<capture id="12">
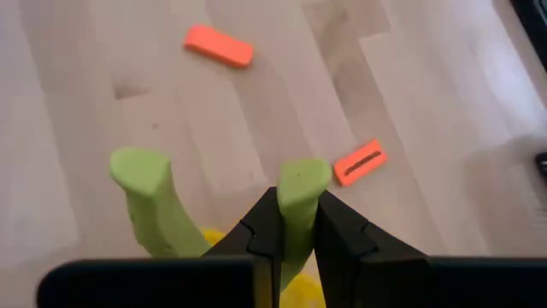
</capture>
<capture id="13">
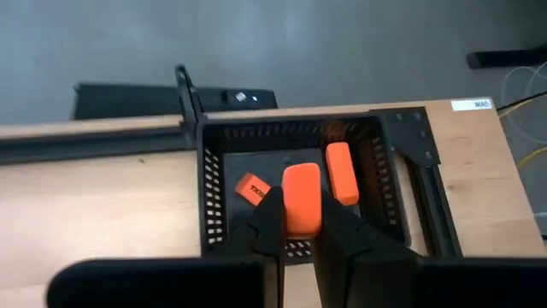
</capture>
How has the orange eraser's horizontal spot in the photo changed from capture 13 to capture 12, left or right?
left

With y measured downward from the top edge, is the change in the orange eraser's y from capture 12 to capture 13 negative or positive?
positive

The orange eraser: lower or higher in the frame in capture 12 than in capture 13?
higher

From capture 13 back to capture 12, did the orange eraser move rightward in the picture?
no

